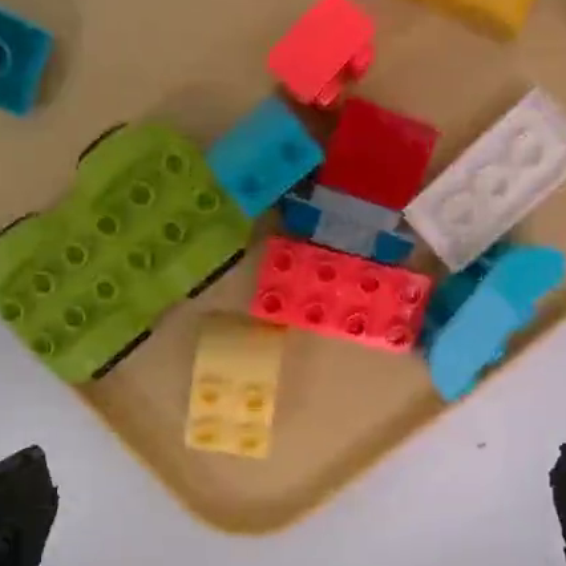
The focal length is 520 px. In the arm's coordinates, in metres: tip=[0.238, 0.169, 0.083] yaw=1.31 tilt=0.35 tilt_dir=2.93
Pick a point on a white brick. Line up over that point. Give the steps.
White brick: at (500, 181)
Where the gripper would land: (309, 341)
Error right in the image ≈ 0.070 m
Error up in the image ≈ 0.061 m
Image right, in the arm's axes = (cos(yaw), sin(yaw)) = (cos(1.31), sin(1.31)) = (0.258, 0.966)
Image up, in the arm's axes = (-sin(yaw), cos(yaw)) = (-0.966, 0.258)
Move = error right · image right + error up · image up = 0.070 · (0.258, 0.966) + 0.061 · (-0.966, 0.258) = (-0.041, 0.083) m
New position = tip + move = (0.238, 0.169) + (-0.041, 0.083) = (0.197, 0.252) m
Length of the move = √((-0.041)² + 0.083²) = 0.093 m
Lined up to begin with (within 0.02 m)? 0.093 ≥ 0.02, so no
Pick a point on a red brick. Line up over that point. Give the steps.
Red brick: at (340, 296)
Where the gripper would land: (309, 341)
Error right in the image ≈ 0.013 m
Error up in the image ≈ 0.019 m
Image right, in the arm's axes = (cos(yaw), sin(yaw)) = (cos(1.31), sin(1.31)) = (0.258, 0.966)
Image up, in the arm's axes = (-sin(yaw), cos(yaw)) = (-0.966, 0.258)
Move = error right · image right + error up · image up = 0.013 · (0.258, 0.966) + 0.019 · (-0.966, 0.258) = (-0.015, 0.017) m
New position = tip + move = (0.238, 0.169) + (-0.015, 0.017) = (0.223, 0.186) m
Length of the move = √((-0.015)² + 0.017²) = 0.023 m
Lined up to begin with (within 0.02 m)? 0.023 ≥ 0.02, so no
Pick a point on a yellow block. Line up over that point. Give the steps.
Yellow block: at (234, 393)
Where the gripper would land: (309, 341)
Error right in the image ≈ -0.028 m
Error up in the image ≈ -0.017 m
Image right, in the arm's axes = (cos(yaw), sin(yaw)) = (cos(1.31), sin(1.31)) = (0.258, 0.966)
Image up, in the arm's axes = (-sin(yaw), cos(yaw)) = (-0.966, 0.258)
Move = error right · image right + error up · image up = -0.028 · (0.258, 0.966) + (-0.017) · (-0.966, 0.258) = (0.009, -0.031) m
New position = tip + move = (0.238, 0.169) + (0.009, -0.031) = (0.247, 0.138) m
Length of the move = √(0.009² + (-0.031)²) = 0.032 m
Lined up to begin with (within 0.02 m)? 0.032 ≥ 0.02, so no
